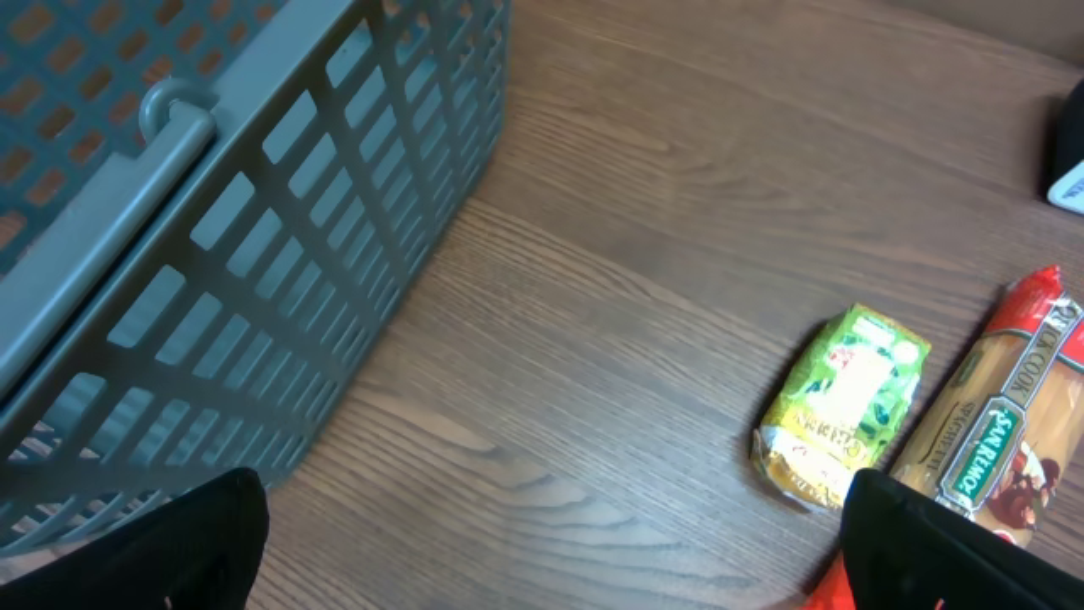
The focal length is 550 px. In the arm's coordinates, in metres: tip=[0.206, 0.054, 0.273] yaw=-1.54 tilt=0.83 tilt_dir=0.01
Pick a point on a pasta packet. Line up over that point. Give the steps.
Pasta packet: at (834, 421)
Where the gripper would land: (529, 516)
Error right in the image ≈ 0.191 m
Error up in the image ≈ 0.058 m
Image right, in the arm's axes = (cos(yaw), sin(yaw)) = (cos(-1.54), sin(-1.54)) = (0.031, -1.000)
Image up, in the arm's axes = (-sin(yaw), cos(yaw)) = (1.000, 0.031)
Move = error right × image right + error up × image up = 0.191 × (0.031, -1.000) + 0.058 × (1.000, 0.031) = (0.064, -0.189) m
Target = tip + move = (0.206, 0.054) + (0.064, -0.189) = (0.270, -0.135) m
Distance to move = √(0.064² + (-0.189)²) = 0.200 m
Lined up before moving (within 0.02 m)? 0.200 ≥ 0.02, so no
